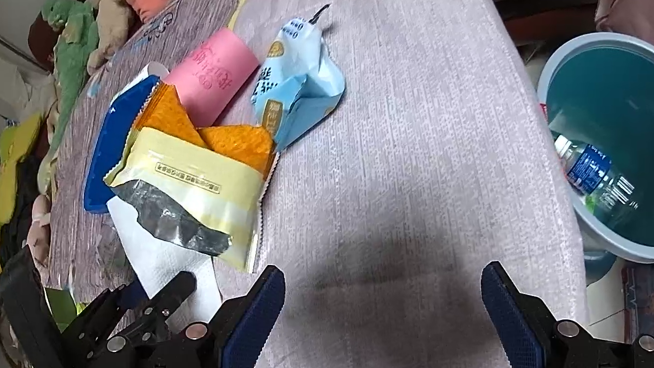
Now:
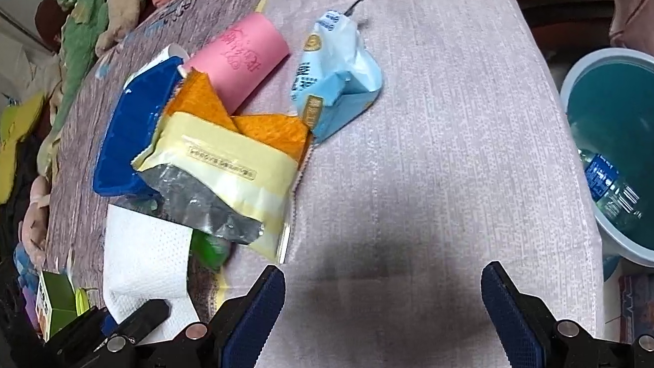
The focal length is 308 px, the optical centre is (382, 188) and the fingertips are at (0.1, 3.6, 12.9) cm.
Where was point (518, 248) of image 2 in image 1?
[485, 253]
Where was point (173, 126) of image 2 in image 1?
[140, 141]
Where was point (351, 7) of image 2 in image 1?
[317, 13]
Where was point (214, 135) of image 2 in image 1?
[180, 150]
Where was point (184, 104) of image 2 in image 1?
[151, 118]
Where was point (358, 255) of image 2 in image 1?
[322, 264]
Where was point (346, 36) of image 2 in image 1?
[310, 44]
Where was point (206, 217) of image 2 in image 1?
[176, 229]
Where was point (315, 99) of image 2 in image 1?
[274, 103]
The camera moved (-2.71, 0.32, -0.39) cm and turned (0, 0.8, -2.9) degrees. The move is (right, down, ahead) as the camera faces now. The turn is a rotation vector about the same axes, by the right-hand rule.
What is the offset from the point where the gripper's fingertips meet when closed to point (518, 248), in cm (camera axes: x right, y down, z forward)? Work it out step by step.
Match in image 1: (485, 253)
Lens distortion: too large to triangulate
Depth: about 16.8 cm
Right of the camera: about 8.1 cm
Down from the camera: about 3.6 cm
From the fingertips = (right, down, depth) - fingertips = (8.1, 3.6, 16.8) - (0.1, 3.6, 12.9) = (8.0, 0.0, 3.9) cm
Is that point where the fingertips would close? no
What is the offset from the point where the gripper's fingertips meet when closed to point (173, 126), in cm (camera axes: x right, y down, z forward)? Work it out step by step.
Match in image 1: (140, 141)
Lens distortion: too large to triangulate
Depth: about 15.2 cm
Right of the camera: about -12.7 cm
Down from the camera: about -3.7 cm
From the fingertips = (right, down, depth) - fingertips = (-12.7, -3.7, 15.2) - (0.1, 3.6, 12.9) = (-12.8, -7.3, 2.3) cm
Is that point where the fingertips would close? no
